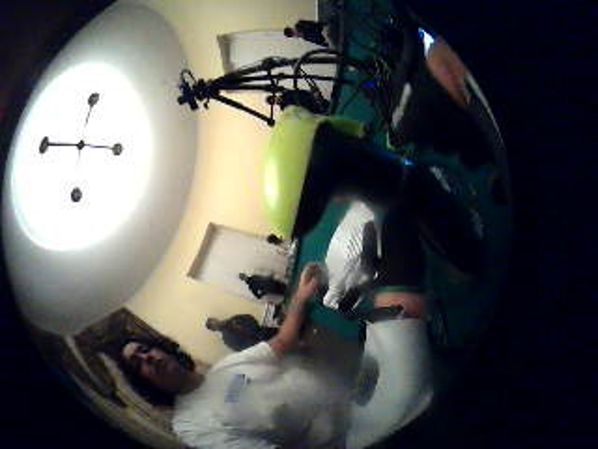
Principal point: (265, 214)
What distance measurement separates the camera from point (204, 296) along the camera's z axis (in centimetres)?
258.8

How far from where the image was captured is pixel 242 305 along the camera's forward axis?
8.390 feet

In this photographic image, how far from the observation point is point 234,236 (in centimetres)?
365.3

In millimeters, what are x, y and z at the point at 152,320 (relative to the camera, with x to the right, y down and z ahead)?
(-2236, 2115, 1941)

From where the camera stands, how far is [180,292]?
101.04 inches

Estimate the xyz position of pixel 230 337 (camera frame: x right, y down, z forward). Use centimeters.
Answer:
(-48.1, 173.7, 160.4)

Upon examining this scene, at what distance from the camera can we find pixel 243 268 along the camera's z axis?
3171 mm

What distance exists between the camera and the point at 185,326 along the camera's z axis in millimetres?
2051

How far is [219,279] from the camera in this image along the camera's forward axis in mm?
2998

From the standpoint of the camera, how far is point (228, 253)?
3.387 metres

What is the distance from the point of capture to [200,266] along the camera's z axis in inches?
124.33
